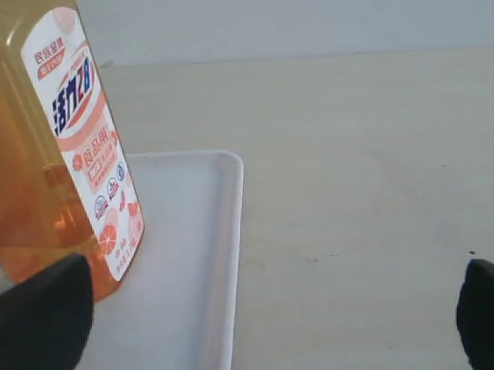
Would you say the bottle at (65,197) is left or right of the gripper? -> Horizontally, the bottle at (65,197) is offset from the gripper to the left.
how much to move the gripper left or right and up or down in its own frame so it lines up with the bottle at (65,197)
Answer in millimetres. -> The in-plane displacement from the gripper axis to the bottle at (65,197) amounts to 123 millimeters left and 36 millimeters down.
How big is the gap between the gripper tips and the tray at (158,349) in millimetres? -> The straight-line distance between the gripper tips and the tray at (158,349) is 193 millimeters.
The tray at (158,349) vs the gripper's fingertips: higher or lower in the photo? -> In the photo, the tray at (158,349) appears lower than the gripper's fingertips.
